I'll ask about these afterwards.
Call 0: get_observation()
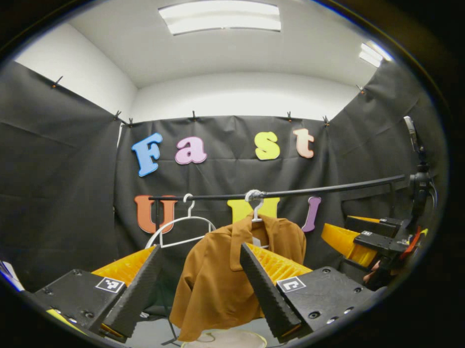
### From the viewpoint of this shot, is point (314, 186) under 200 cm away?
yes

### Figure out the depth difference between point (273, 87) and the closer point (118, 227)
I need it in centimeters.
That's about 86.2 cm.

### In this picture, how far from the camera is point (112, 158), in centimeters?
Its depth is about 83.6 cm.

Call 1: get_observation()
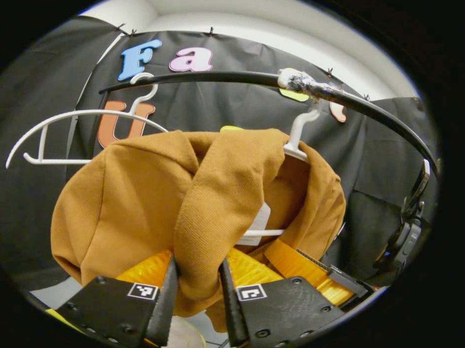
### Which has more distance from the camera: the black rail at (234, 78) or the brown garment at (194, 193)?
The black rail, by depth.

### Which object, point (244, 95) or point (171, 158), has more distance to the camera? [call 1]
My answer is point (244, 95).

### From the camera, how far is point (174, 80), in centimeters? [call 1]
It's roughly 16.3 cm from the lens.

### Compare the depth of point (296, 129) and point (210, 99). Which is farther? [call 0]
That would be point (210, 99).

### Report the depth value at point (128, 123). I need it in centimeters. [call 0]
Approximately 107.0 cm.

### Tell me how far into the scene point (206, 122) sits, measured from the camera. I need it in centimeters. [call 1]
It's 61.1 cm away.

